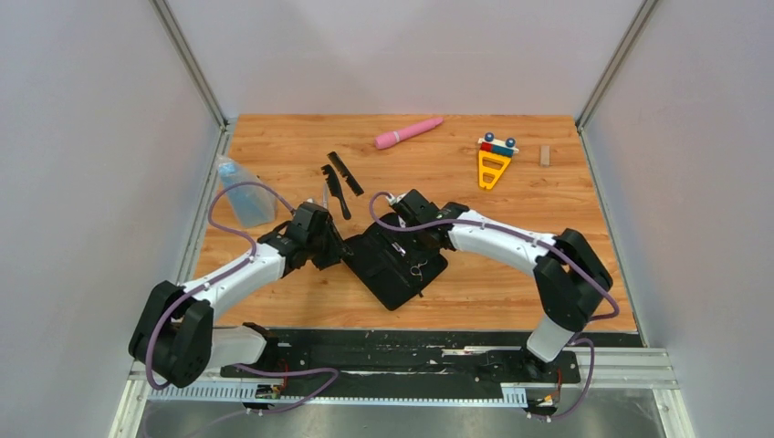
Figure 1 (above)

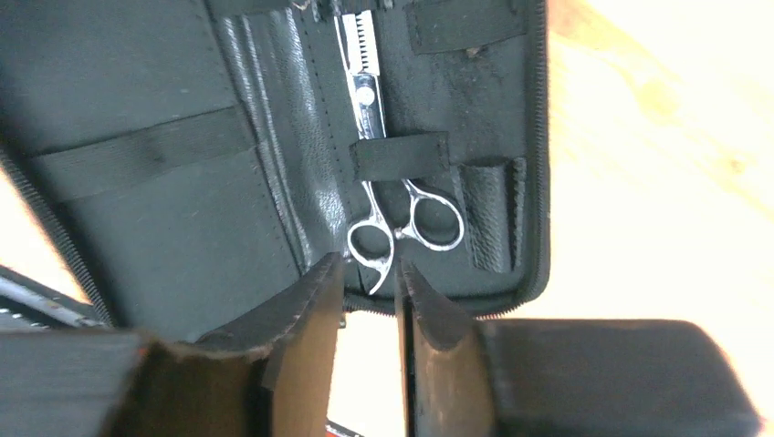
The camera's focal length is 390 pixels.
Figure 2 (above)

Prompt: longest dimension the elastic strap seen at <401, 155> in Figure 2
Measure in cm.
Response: about 4.1 cm

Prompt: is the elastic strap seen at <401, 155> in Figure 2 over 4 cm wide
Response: no

